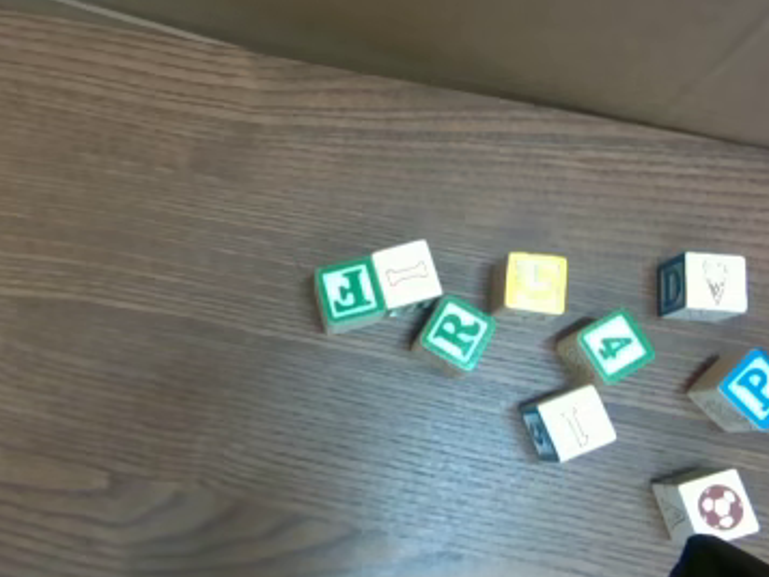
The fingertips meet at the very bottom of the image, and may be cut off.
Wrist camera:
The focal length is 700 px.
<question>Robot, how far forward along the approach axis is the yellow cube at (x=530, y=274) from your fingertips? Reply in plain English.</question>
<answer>The yellow cube at (x=530, y=274): 0.261 m.</answer>
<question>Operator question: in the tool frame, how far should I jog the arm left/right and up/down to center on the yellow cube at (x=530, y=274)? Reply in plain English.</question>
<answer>It's 0.120 m right and 0.061 m down in the gripper's frame.</answer>
